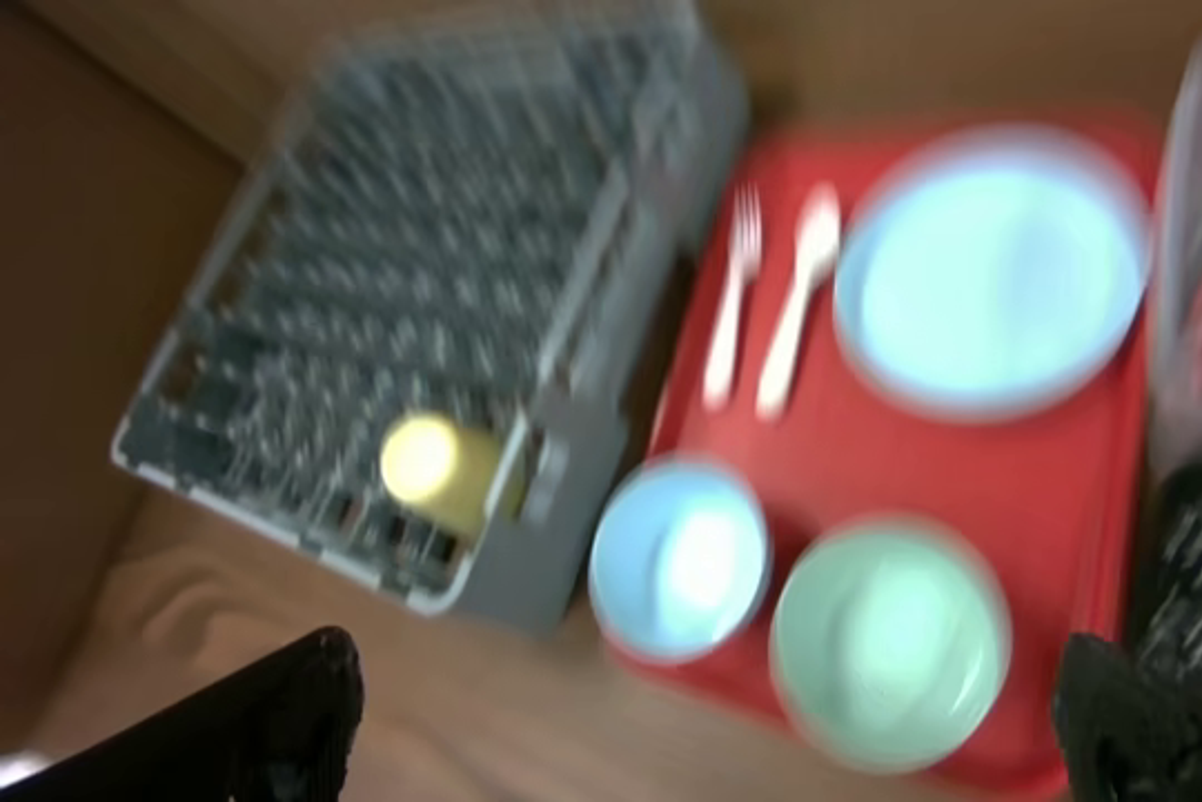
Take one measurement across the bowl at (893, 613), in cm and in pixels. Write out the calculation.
True span ≈ 12.0 cm
Edges: (773, 646), (1009, 646)
Span in pixels = 1009 - 773 = 236 px
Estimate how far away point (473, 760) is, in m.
0.50
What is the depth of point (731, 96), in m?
0.60
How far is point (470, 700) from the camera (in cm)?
52.2
